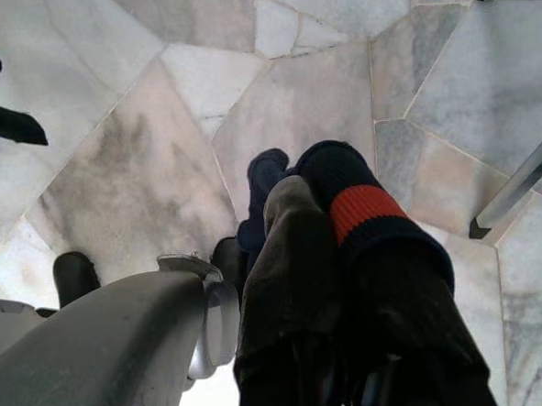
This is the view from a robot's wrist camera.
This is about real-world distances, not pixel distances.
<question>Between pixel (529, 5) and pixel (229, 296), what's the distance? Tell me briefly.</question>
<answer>Approximately 703 mm.</answer>
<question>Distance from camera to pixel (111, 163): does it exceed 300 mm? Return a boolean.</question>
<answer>True</answer>
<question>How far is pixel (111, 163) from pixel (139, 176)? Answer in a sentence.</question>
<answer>I get 56 mm.</answer>
